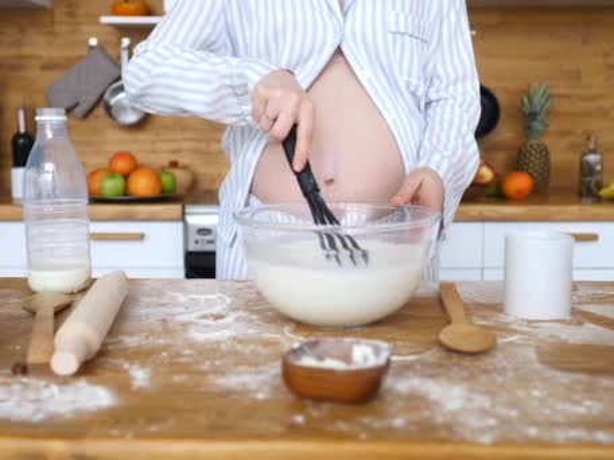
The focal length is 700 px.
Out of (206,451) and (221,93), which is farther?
(221,93)

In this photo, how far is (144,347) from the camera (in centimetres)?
74

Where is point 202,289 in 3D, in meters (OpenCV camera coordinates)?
(-0.15, 0.09, 1.01)

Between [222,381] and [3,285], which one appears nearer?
[222,381]

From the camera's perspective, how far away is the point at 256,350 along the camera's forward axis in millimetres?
728

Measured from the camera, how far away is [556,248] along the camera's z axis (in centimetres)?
84

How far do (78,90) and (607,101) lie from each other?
1971 mm

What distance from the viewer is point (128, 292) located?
991mm

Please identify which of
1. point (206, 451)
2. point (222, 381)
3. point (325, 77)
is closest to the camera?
point (206, 451)

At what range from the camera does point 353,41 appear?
1.22 m

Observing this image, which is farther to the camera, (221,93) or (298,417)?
(221,93)

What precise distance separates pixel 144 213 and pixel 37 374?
1.48 metres

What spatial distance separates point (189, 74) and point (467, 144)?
0.51m

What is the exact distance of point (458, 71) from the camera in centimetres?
130

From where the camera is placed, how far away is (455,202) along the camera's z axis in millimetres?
1342

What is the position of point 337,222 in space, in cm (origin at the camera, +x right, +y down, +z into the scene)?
(4, -1, 86)

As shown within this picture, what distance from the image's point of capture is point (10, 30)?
262 cm

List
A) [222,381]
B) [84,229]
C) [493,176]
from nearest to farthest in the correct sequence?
[222,381]
[84,229]
[493,176]

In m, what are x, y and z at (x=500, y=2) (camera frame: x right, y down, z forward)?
(0.68, -0.81, 2.47)

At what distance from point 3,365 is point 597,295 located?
2.51 feet

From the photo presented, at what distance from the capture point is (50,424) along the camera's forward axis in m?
0.55

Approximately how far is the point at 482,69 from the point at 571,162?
1.60 feet

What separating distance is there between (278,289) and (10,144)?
7.35 ft
